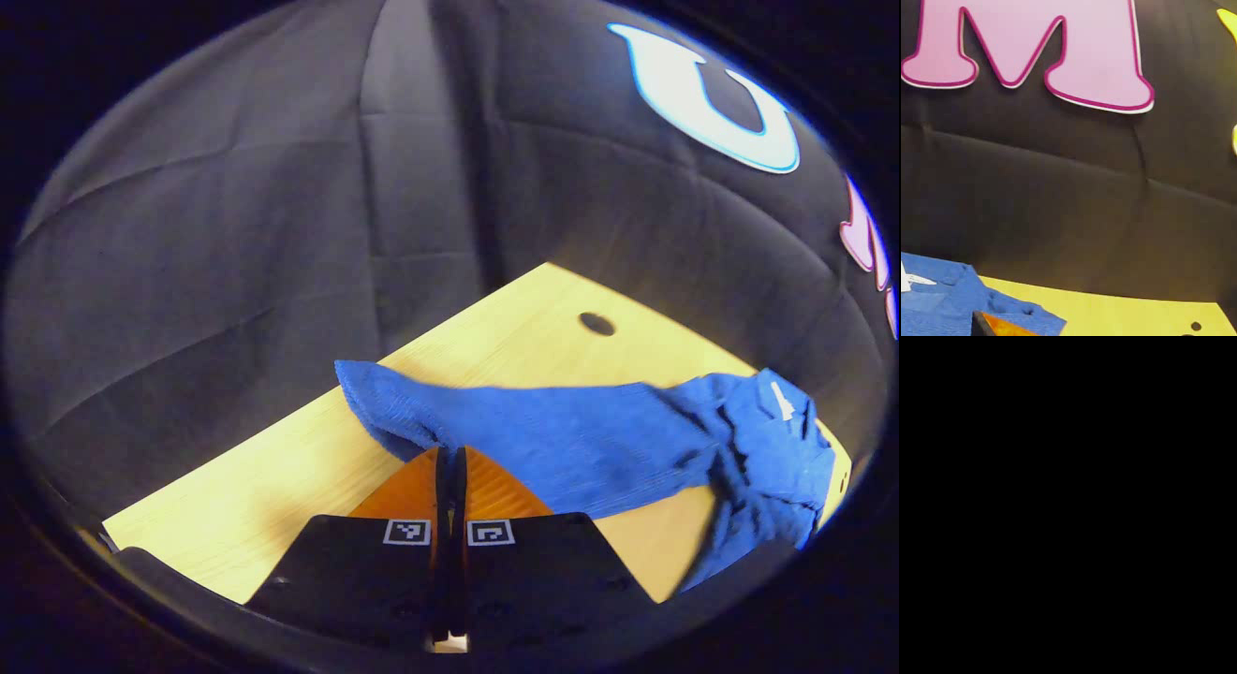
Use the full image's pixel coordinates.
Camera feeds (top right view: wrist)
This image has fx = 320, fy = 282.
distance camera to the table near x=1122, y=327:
416 mm
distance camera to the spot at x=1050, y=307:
446 mm
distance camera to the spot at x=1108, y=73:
414 mm
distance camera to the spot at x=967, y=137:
424 mm
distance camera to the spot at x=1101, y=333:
392 mm
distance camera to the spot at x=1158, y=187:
471 mm
